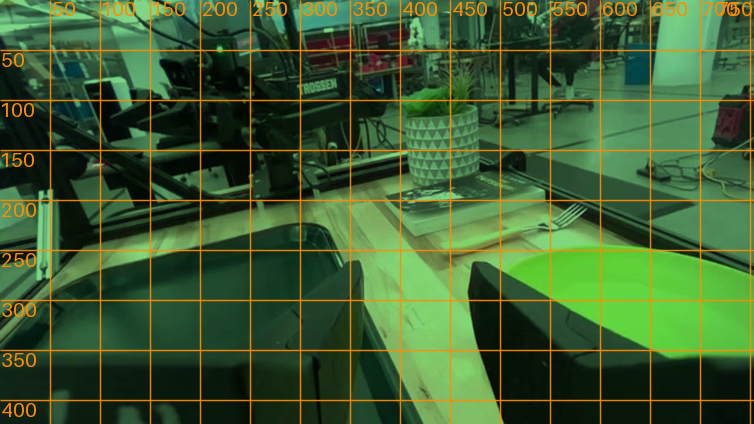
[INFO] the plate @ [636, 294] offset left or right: 23.2 centimetres right
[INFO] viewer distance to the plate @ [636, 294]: 35.7 centimetres
